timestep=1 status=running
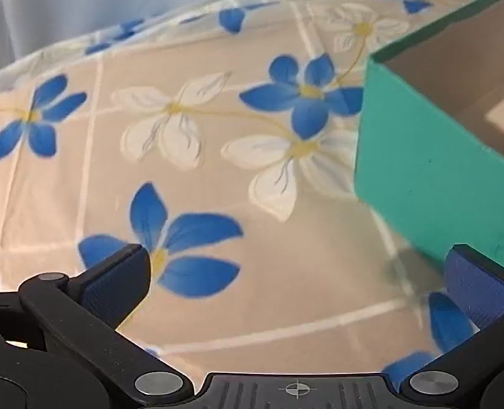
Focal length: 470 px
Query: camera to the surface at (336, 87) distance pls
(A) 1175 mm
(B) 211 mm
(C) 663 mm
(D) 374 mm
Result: D
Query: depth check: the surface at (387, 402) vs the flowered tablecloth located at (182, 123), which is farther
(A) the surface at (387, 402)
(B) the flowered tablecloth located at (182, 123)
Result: B
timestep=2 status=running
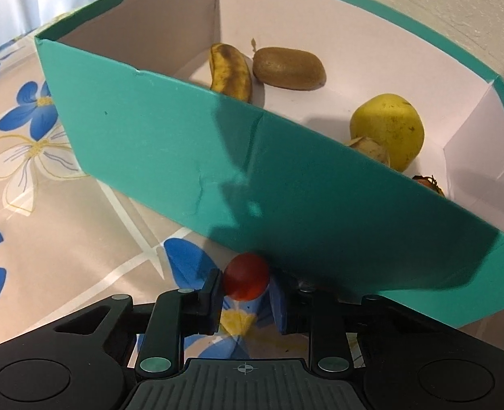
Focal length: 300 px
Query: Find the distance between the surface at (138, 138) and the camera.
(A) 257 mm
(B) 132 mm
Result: B
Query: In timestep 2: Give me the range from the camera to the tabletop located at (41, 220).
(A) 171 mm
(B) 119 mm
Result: A
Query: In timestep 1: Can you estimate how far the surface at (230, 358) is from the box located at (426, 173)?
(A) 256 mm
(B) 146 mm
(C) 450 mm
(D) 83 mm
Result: B
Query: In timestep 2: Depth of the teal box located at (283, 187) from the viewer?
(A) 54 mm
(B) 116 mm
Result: B
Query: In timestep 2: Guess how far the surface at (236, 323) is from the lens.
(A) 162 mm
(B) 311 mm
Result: A
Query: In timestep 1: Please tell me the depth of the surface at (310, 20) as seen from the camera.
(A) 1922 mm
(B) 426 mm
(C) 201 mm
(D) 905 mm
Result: B
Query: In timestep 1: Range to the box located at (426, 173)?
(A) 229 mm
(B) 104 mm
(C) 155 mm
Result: A
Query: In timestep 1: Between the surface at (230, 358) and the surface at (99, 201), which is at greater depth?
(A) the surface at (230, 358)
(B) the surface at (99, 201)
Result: B
